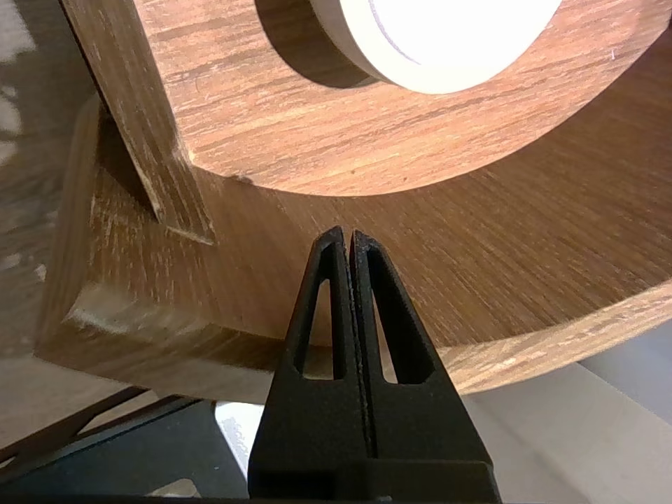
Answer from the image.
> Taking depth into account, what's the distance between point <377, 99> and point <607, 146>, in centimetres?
11.2 centimetres
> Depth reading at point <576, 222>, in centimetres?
19.3 centimetres
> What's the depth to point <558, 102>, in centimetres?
23.5 centimetres
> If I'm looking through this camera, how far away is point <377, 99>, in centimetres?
19.7 centimetres
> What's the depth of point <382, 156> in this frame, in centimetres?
21.3 centimetres
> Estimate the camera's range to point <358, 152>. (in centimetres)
20.7 centimetres
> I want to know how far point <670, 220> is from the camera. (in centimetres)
18.0 centimetres
